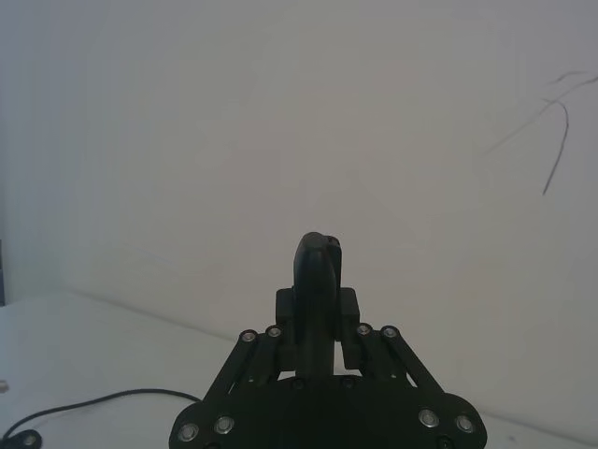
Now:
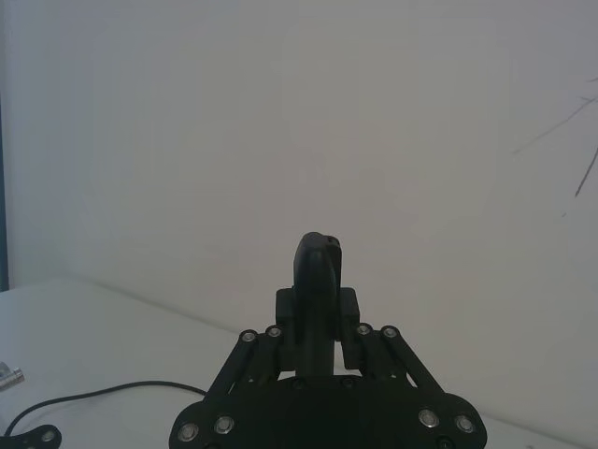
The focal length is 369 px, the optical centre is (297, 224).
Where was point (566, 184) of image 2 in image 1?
[535, 182]
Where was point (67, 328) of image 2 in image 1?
[62, 341]
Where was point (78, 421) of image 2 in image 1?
[71, 430]
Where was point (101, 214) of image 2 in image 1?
[93, 227]
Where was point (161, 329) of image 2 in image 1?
[154, 338]
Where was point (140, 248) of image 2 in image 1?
[132, 259]
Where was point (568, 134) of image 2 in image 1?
[534, 133]
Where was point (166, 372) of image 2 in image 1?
[159, 380]
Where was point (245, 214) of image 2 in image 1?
[232, 222]
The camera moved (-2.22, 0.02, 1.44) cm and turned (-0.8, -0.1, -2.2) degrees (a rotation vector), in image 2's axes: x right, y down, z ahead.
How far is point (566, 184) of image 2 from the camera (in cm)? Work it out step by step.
In image 1: (535, 182)
Lens distortion: small
With the camera's turn undone = (535, 182) rotated by (0.8, 0.1, 2.2) degrees = (538, 186)
Shift in x = 538 - 566 = -28 px
Pixels from centre = 538 - 297 = 241 px
Depth = (focal length * move right - pixels from centre * move ahead) / shift = (369 * (-2.22) - 241 * 1.44) / (-28) = (-819.18 - 347.04) / (-28) = -1166.22 / (-28) = 41.7 cm
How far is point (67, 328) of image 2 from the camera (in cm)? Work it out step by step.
In image 1: (62, 341)
Lens distortion: small
With the camera's turn undone = (62, 341) rotated by (0.8, 0.1, 2.2) degrees = (60, 326)
Shift in x = 60 - 67 = -7 px, too small to triangulate
Estimated depth ~ 58.4 cm
